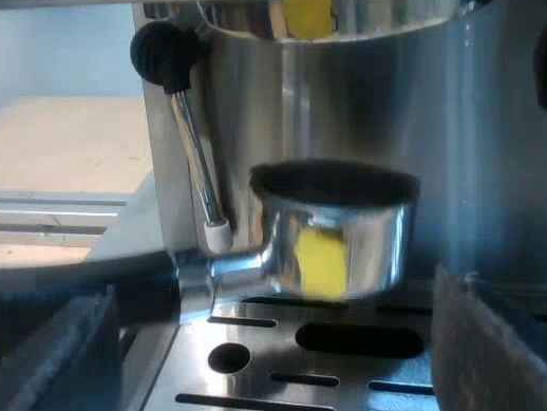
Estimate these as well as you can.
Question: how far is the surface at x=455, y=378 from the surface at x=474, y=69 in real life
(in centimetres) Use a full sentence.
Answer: The direct distance between the surface at x=474, y=69 and the surface at x=455, y=378 works out to 19.1 cm.

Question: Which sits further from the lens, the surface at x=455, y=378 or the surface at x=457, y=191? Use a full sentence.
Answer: Of the surface at x=457, y=191 and the surface at x=455, y=378, the one sitting further away is the surface at x=457, y=191.

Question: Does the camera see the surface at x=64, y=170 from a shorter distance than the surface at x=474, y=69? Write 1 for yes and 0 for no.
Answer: 0

